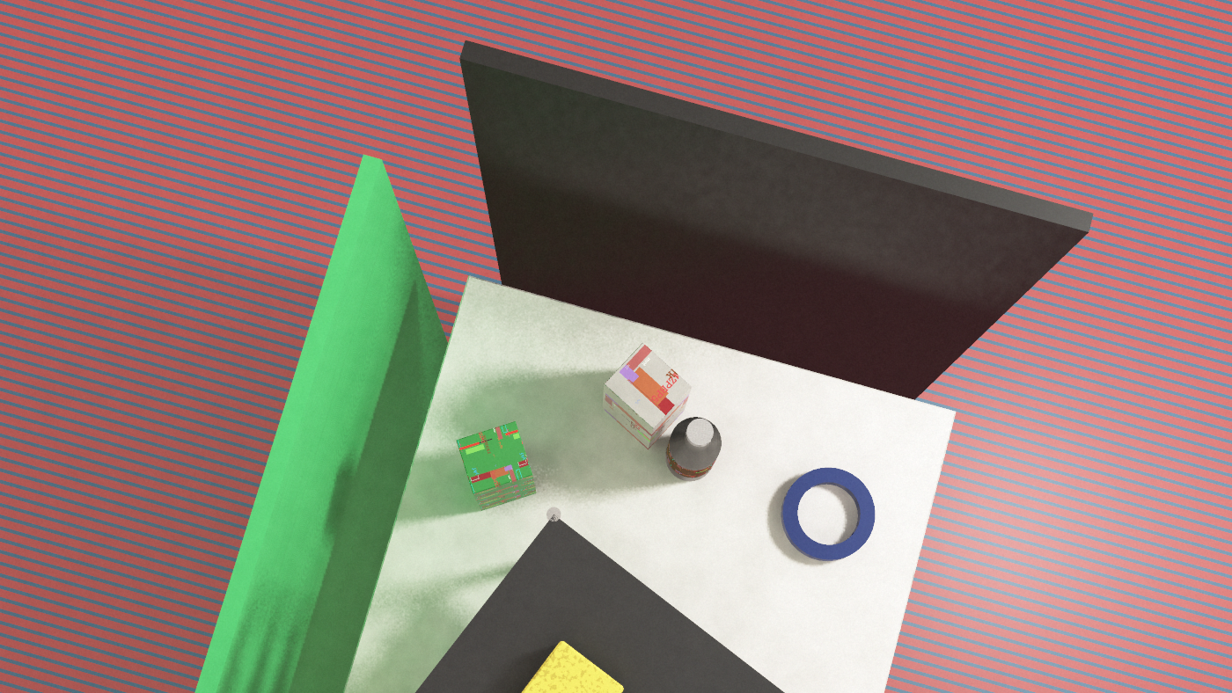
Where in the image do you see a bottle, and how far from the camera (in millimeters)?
(693, 448), 2399 millimeters

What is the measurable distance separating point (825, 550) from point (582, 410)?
1.124 ft

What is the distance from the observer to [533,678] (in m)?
1.96

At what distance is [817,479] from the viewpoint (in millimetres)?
2562

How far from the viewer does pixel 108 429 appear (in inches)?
135.28

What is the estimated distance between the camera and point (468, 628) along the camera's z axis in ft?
6.54

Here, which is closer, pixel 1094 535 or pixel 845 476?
pixel 845 476

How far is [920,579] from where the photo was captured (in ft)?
11.20

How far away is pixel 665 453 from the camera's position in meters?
2.59

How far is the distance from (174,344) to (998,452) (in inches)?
53.48

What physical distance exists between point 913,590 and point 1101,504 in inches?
13.35

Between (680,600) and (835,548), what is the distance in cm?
19.7

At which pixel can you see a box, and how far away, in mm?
(496, 466), 2383 mm

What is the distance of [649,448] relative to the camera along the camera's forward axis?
2.58 meters

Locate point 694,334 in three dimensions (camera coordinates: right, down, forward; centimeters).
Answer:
(11.8, -1.8, 315.9)

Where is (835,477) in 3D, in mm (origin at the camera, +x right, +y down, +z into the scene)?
(266, 159, 2563)

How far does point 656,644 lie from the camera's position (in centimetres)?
199.4

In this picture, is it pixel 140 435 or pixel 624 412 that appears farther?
pixel 140 435

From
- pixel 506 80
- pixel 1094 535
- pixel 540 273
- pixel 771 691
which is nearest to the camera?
pixel 771 691
